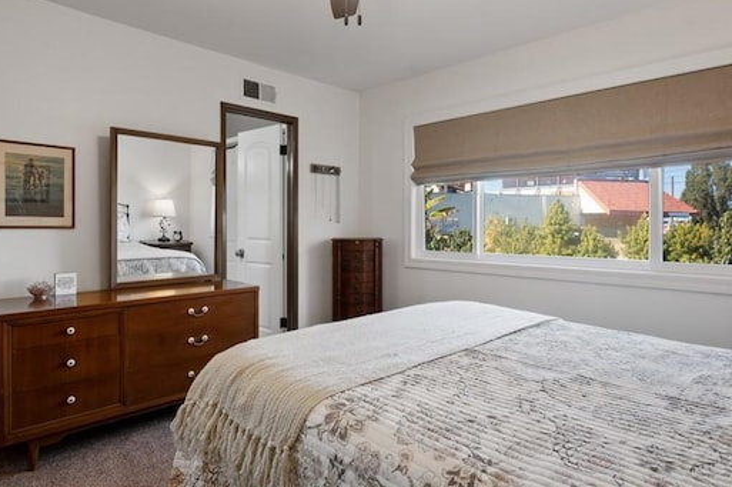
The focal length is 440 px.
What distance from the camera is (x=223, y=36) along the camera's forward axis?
297 centimetres

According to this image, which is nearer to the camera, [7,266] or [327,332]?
[327,332]

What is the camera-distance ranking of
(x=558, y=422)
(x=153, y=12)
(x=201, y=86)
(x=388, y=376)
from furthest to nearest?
(x=201, y=86) → (x=153, y=12) → (x=388, y=376) → (x=558, y=422)

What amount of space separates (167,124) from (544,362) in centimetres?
279

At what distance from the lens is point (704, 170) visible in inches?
99.8

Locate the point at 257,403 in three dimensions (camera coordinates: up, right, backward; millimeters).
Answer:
(-468, -318, -1305)

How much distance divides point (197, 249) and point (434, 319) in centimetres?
189

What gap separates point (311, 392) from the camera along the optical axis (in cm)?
124

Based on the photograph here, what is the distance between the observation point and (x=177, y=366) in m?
2.62

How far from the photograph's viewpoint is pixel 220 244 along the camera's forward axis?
326cm

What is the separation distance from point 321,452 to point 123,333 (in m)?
1.78

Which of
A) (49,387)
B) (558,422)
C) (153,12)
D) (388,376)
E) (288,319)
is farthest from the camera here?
(288,319)

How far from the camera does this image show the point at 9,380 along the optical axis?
2.06m

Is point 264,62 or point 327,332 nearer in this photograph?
point 327,332

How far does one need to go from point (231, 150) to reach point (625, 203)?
3.63 m

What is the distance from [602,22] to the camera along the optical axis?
2.75 meters

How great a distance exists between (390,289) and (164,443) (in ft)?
7.17

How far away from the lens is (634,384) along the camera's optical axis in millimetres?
1356

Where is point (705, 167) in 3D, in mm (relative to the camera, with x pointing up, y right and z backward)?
(439, 1965, -2528)

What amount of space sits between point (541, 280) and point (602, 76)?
4.56 feet

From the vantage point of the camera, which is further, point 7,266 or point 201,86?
point 201,86

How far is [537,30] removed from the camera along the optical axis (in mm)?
2877

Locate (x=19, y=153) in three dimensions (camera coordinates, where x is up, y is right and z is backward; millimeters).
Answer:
(506, -1944, -2455)
